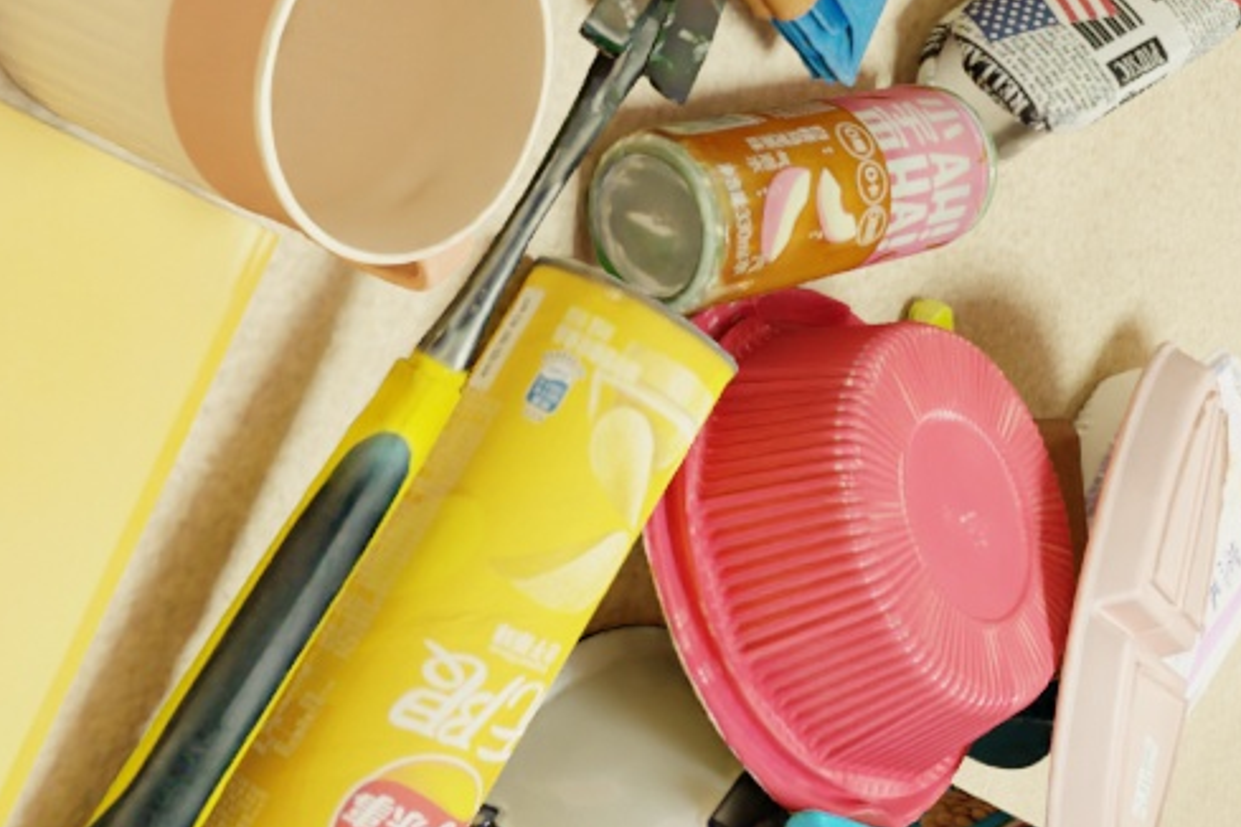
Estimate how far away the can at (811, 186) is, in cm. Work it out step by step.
Opposite edges: (585, 243), (991, 142)
Physical size ≈ 13.5 cm
Size in pixels = sqrt((991 - 585)^2 + (243 - 142)^2) = 418 px
Focal length ≈ 2330 px
Distance from the camera = focal length * physical size / size in pixels = 2330 * 13.5 / 418 = 75.3 cm
